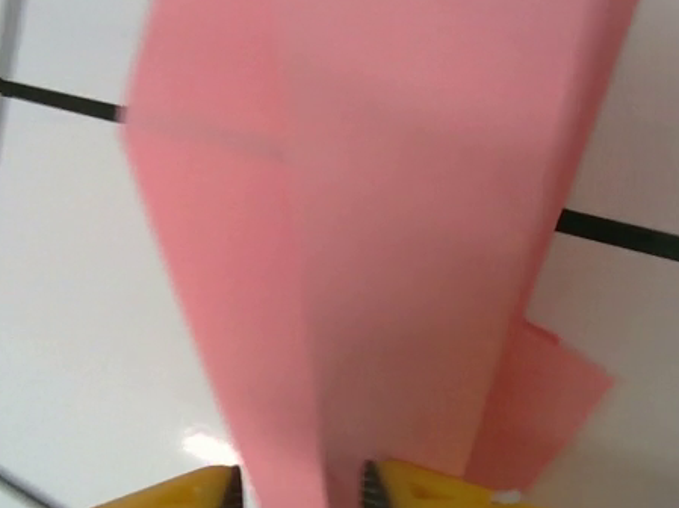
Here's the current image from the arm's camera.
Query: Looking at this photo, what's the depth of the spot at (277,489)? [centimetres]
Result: It's 12.1 cm away.
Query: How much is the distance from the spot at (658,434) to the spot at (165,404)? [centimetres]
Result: They're about 9.6 cm apart.
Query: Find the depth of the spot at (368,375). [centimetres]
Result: Maybe 11.3 cm.
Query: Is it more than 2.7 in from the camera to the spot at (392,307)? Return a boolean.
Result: true
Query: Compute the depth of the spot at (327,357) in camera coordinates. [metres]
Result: I'd estimate 0.116 m.
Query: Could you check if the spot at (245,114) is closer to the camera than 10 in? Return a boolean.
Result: true
